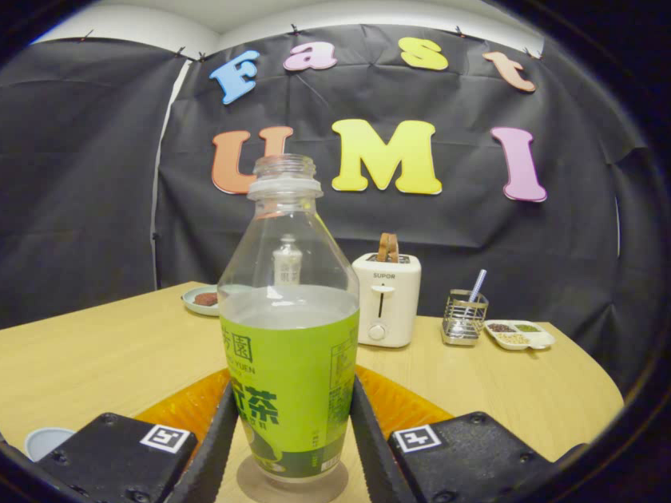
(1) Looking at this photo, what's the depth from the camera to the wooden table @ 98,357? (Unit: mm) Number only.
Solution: 258
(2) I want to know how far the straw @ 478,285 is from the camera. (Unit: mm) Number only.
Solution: 468
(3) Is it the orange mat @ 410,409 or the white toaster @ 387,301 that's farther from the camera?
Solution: white toaster
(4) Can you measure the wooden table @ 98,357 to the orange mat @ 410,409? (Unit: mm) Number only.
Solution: 485
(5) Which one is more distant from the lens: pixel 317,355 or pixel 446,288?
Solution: pixel 446,288
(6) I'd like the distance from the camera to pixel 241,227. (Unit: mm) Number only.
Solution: 818
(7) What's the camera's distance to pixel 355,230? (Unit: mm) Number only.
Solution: 730
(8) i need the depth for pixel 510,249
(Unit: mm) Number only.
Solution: 601
